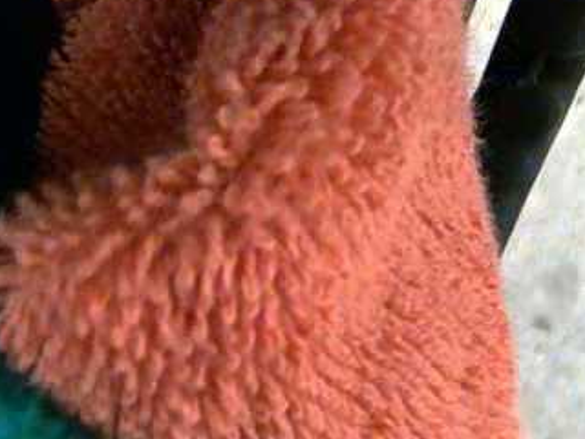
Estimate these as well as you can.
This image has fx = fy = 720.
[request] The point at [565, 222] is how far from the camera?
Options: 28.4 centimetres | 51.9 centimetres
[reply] 51.9 centimetres
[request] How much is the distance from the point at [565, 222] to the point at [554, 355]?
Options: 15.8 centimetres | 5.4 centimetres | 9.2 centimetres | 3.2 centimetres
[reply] 9.2 centimetres
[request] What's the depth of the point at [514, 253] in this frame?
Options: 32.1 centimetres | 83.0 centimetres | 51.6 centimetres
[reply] 51.6 centimetres
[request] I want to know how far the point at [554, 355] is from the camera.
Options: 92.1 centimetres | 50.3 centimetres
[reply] 50.3 centimetres
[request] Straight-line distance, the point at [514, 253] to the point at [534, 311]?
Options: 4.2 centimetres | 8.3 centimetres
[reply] 4.2 centimetres
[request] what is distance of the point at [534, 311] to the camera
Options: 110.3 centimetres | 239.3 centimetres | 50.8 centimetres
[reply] 50.8 centimetres
